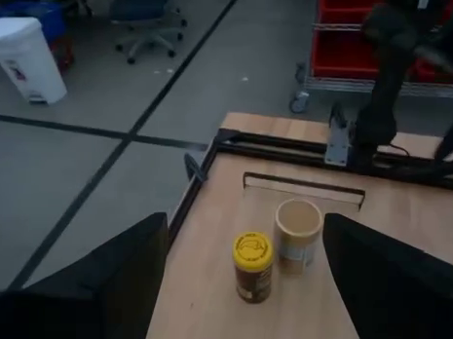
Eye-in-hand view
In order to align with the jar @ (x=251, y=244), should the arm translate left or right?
I'd say right.
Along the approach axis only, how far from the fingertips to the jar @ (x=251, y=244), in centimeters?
22.6 cm.
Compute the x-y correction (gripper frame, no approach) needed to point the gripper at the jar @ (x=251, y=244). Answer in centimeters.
Go 2.8 cm right and 14.9 cm down.
